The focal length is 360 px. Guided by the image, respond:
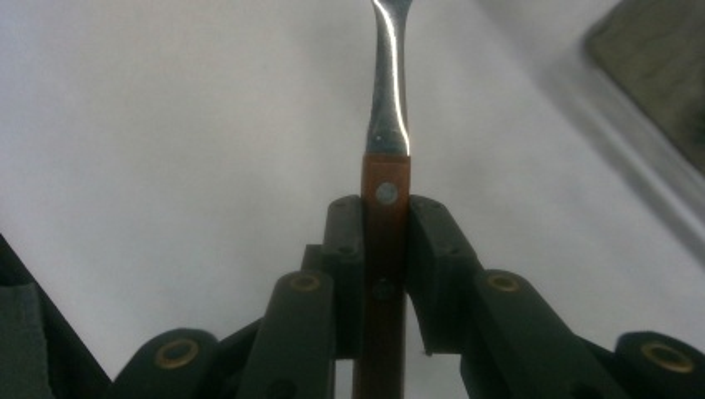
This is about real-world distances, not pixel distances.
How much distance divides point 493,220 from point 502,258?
0.016 metres

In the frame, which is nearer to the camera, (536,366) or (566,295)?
(536,366)

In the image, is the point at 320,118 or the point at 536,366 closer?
the point at 536,366

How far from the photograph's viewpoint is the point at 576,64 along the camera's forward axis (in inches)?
5.93

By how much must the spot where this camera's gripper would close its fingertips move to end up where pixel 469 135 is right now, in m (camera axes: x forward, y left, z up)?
(0.039, -0.040, 0.033)

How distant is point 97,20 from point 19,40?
0.121ft

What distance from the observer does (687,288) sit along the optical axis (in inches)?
5.67

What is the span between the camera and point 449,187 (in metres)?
0.151

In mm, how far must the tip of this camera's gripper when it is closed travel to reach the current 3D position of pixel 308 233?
49

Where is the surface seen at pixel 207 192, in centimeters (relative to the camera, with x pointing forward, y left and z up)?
(15.5, 6.2, 0.3)

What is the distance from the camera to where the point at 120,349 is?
154 millimetres

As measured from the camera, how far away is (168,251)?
0.509 feet

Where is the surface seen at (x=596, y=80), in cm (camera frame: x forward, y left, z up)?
(15.0, -10.2, 5.0)

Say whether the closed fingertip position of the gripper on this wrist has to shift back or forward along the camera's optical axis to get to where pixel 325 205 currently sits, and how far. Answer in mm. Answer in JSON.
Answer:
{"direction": "forward", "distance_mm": 41}

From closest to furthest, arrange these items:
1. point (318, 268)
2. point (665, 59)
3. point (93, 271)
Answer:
point (318, 268) → point (665, 59) → point (93, 271)

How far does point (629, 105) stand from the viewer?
0.148m

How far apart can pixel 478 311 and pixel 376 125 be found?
0.046 metres

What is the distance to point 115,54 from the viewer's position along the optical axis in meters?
0.160

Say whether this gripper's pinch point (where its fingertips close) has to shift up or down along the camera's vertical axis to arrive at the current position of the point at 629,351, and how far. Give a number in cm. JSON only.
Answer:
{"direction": "down", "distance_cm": 1.7}

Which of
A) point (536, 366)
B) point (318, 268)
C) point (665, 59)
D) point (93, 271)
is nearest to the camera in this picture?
point (536, 366)

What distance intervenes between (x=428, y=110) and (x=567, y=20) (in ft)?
0.231

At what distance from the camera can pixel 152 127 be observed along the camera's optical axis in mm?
158

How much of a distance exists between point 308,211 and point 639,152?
0.139m

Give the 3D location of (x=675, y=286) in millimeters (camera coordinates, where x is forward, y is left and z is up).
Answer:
(144, -130, -35)

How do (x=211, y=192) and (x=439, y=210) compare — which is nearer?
(x=439, y=210)

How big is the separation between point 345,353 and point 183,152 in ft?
0.397

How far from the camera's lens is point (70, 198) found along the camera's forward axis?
0.518 ft
